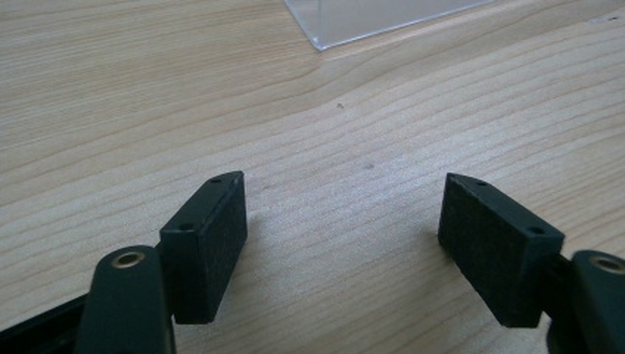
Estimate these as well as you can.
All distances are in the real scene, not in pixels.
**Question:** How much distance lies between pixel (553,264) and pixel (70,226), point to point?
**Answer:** roughly 162 mm

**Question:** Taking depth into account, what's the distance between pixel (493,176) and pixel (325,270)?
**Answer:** roughly 96 mm

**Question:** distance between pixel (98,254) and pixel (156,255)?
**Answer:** roughly 80 mm

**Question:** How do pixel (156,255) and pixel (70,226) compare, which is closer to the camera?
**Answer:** pixel (156,255)

